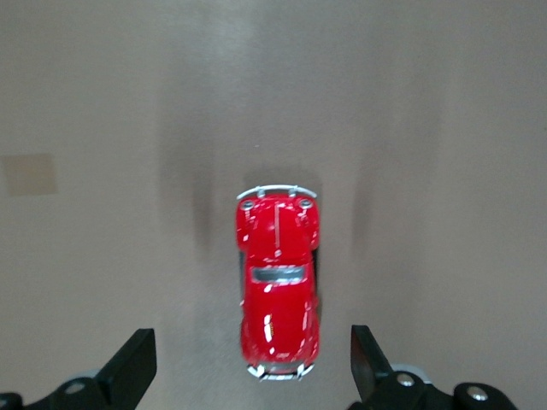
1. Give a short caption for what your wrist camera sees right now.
A small, shiny vehicle sits on a plain grey surface in front of two black gripper fingers.
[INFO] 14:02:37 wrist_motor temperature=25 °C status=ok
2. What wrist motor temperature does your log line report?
The log line reports a wrist motor temperature of 25 °C.
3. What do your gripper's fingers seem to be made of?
They look like black plastic or coated metal, fitted with silvery metal screws.
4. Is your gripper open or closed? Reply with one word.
Open
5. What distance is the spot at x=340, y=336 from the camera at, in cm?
20.8 cm
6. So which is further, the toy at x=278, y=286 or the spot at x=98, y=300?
the spot at x=98, y=300
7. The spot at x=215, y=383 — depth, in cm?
21.2 cm
